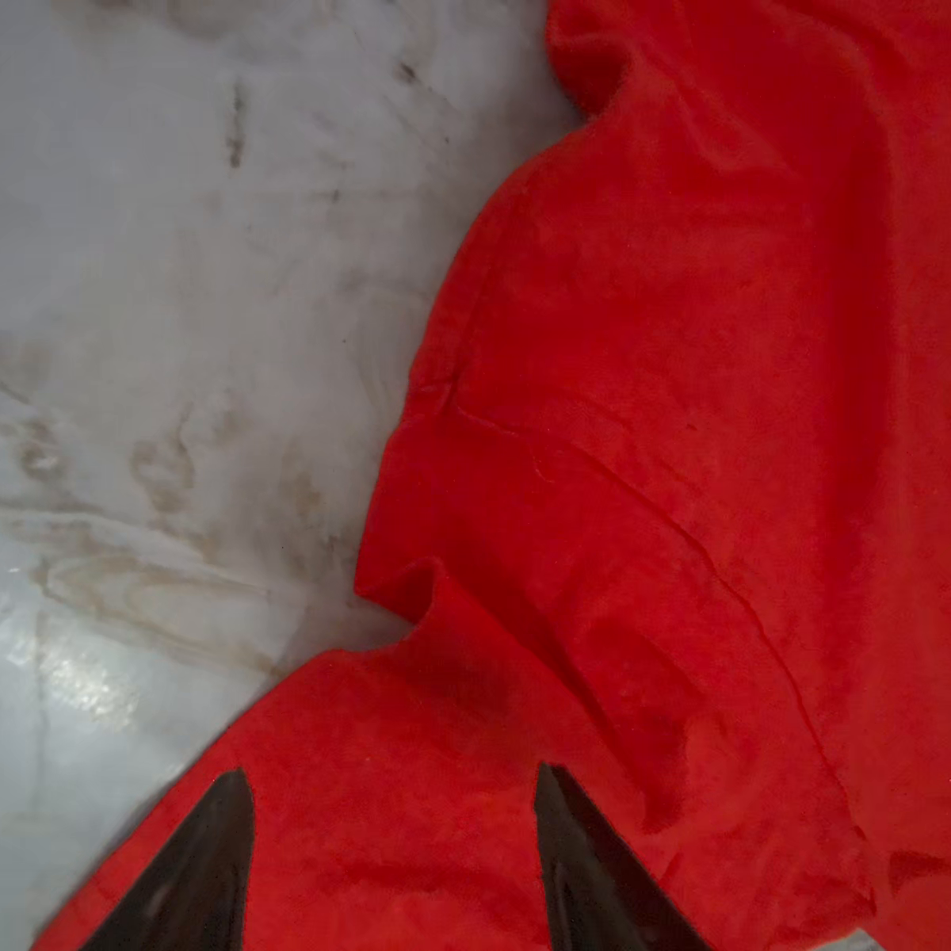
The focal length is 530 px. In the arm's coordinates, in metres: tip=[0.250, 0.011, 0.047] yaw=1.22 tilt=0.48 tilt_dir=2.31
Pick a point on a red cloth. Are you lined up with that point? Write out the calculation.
Red cloth: at (767, 532)
Where the gripper would land: (356, 712)
Offset right in the image ~ 0.119 m
Offset up in the image ~ 0.038 m
Image right, in the arm's axes = (cos(yaw), sin(yaw)) = (cos(1.22), sin(1.22)) = (0.344, 0.939)
Image up, in the arm's axes = (-sin(yaw), cos(yaw)) = (-0.939, 0.344)
Move = offset right * image right + offset up * image up = 0.119 * (0.344, 0.939) + 0.038 * (-0.939, 0.344) = (0.005, 0.125) m
Goal = tip + move = (0.250, 0.011) + (0.005, 0.125) = (0.255, 0.136) m
Length of the move = sqrt(0.005**2 + 0.125**2) = 0.125 m
Lined up (within 0.02 m)? 0.125 >= 0.02, so no
